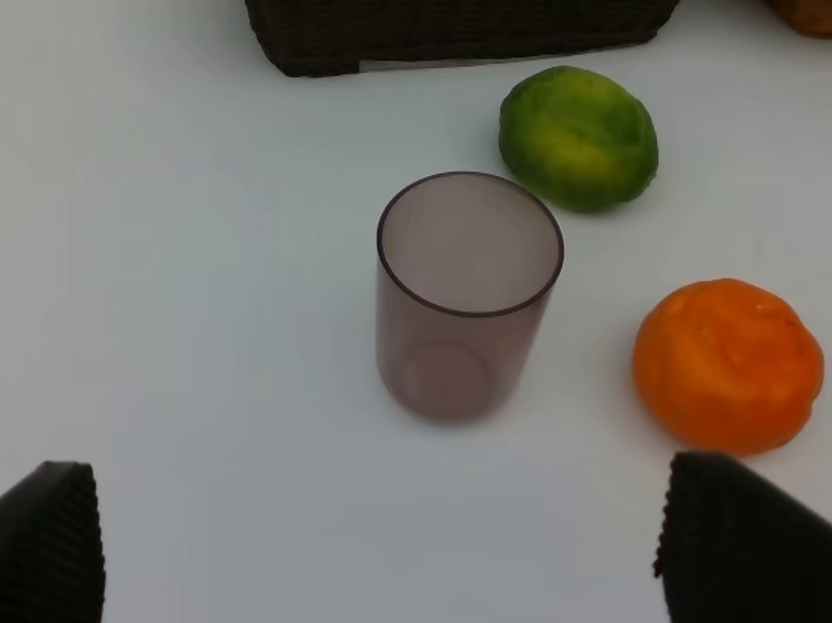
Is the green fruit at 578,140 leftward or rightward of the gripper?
right

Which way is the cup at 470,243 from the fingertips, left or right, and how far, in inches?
right: 1.7

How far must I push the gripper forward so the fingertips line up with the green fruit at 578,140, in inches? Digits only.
12.5

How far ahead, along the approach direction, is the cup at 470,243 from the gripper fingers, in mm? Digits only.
231

